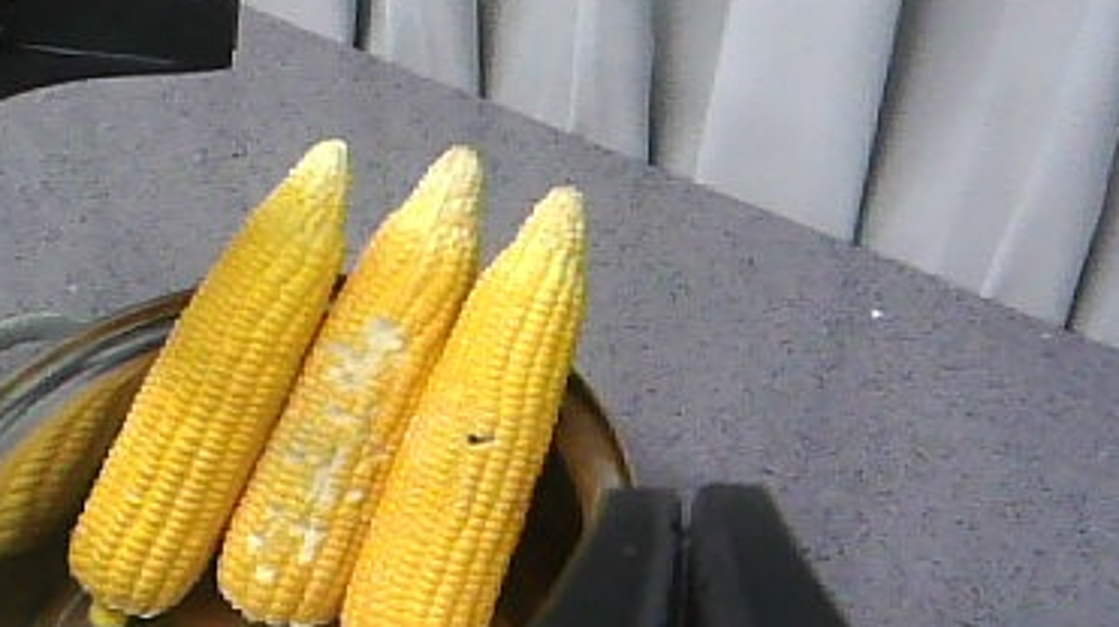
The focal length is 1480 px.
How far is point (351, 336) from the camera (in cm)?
52.3
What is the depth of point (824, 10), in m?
0.75
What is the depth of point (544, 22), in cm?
86.8
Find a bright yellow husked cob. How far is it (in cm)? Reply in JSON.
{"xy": [444, 526], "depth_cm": 49.8}
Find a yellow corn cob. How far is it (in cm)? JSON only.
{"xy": [312, 489], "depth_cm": 51.6}
